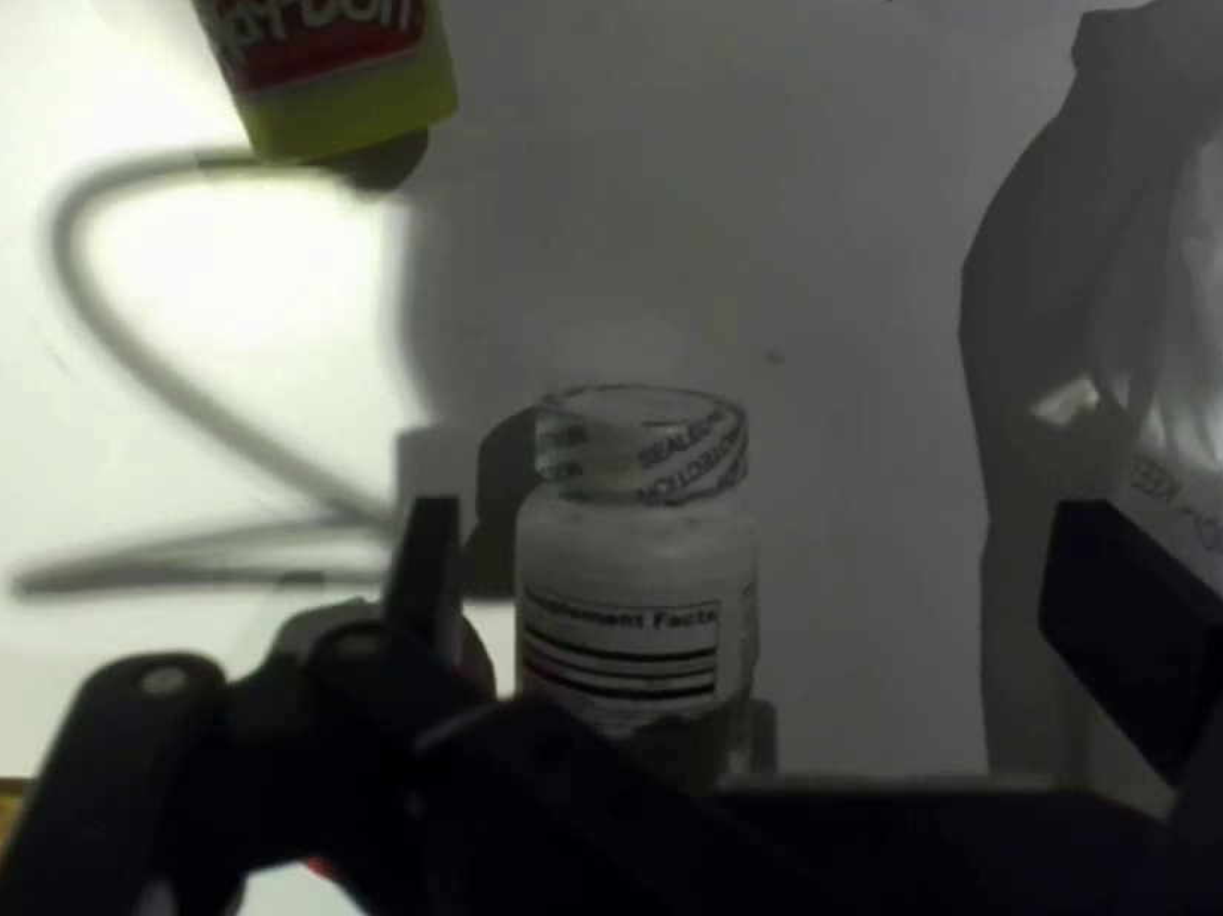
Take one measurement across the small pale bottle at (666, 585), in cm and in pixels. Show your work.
Physical size ~ 4.3 cm
Opposite edges: (514, 585), (757, 585)
Size in pixels = 757 - 514 = 243 px
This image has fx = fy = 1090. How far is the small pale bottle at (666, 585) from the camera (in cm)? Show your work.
Depth = focal length * physical size / size in pixels = 1090 * 4.3 / 243 = 19.3 cm
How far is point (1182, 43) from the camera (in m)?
0.223
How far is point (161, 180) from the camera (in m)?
0.214
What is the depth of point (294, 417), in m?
0.226
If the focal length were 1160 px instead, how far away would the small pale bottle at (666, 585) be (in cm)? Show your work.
Depth = focal length * physical size / size in pixels = 1160 * 4.3 / 243 = 20.5 cm
